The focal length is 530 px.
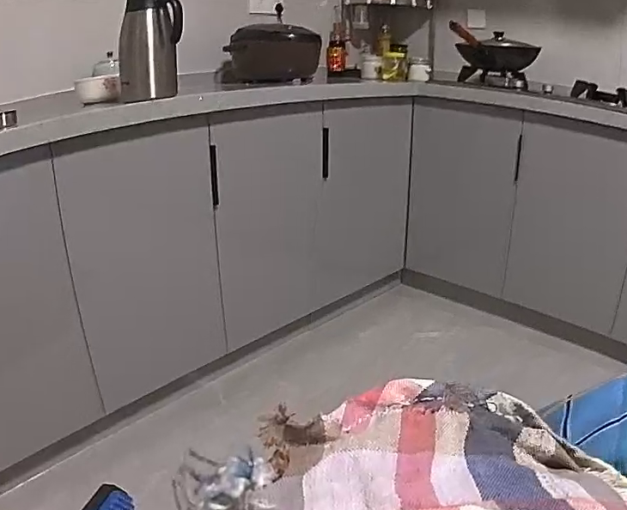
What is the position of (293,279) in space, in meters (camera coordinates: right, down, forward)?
(-0.060, 0.072, 1.587)

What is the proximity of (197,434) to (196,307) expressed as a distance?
0.320 m

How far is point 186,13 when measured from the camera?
1.691m

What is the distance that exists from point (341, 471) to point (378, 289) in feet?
6.319

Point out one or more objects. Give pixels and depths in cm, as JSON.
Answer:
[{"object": "countertop", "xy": [173, 106], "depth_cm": 111.7}]

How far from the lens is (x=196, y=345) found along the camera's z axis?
1366 millimetres

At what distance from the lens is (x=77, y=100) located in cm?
135.4

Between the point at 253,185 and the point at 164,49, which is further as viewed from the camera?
the point at 253,185

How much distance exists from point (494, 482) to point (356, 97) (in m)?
1.562

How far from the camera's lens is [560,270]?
157.6cm

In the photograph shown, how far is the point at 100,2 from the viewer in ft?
4.768

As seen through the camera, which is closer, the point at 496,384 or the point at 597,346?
the point at 496,384

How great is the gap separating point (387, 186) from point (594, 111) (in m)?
0.742

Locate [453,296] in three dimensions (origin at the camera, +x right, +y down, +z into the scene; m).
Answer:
(0.515, 0.146, 1.900)

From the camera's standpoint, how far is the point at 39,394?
1.037 m

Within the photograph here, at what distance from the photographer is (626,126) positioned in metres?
1.293

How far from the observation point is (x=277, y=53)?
1.596 m
